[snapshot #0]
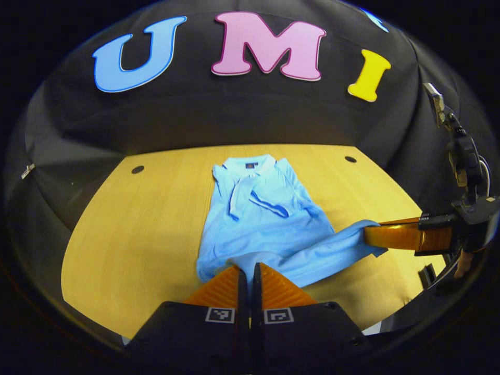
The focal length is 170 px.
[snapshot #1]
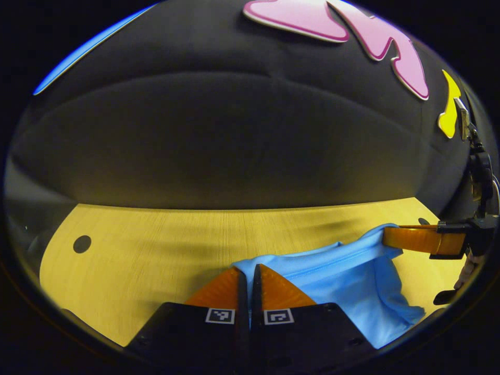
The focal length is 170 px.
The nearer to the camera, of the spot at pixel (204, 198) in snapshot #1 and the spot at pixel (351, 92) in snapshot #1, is the spot at pixel (351, 92) in snapshot #1.
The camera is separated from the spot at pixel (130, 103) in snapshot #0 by 37 centimetres.
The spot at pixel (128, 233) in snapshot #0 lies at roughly 29 centimetres from the camera.
